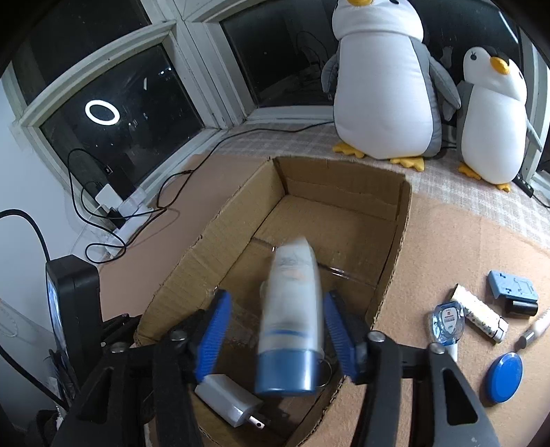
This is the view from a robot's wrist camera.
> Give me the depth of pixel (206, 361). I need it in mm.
67 mm
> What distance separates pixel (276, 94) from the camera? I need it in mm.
491 mm
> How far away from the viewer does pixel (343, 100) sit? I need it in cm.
26.7 cm
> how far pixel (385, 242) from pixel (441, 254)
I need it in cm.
6.7 cm
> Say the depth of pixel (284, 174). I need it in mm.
272 mm
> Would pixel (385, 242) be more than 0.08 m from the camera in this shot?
yep
